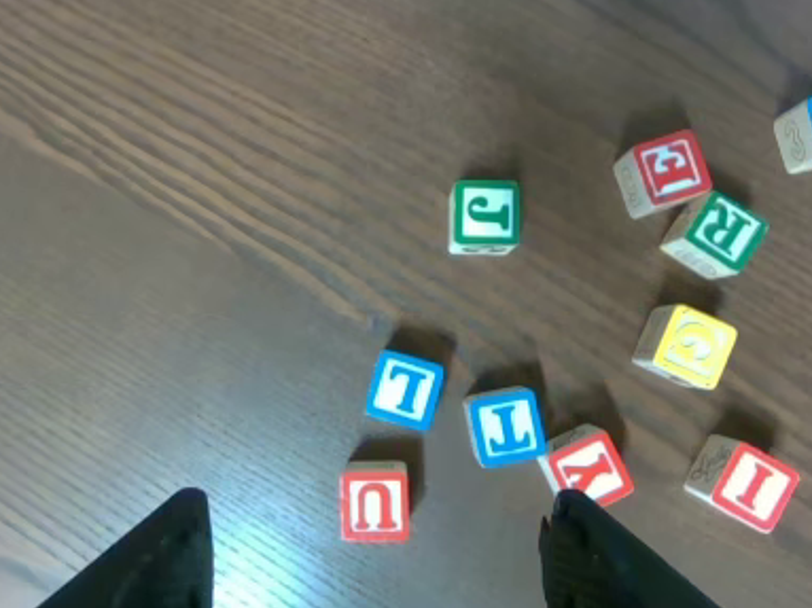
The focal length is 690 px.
Depth-wise, along the approach, the cube located at [685, 348] lies in front of the fingers by 19 cm.
To be level with the blue block located at [406, 382], the gripper must still advance 19 cm.
The left-right offset of the cube located at [685, 348] with respect to the end effector is 14 cm right.
